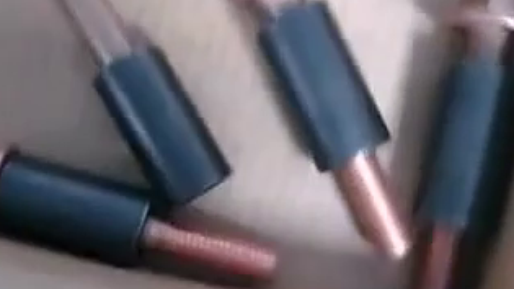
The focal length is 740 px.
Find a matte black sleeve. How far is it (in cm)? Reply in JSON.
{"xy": [307, 53], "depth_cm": 17.4}
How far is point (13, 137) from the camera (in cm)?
19.0
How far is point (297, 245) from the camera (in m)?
0.19
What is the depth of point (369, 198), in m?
0.18
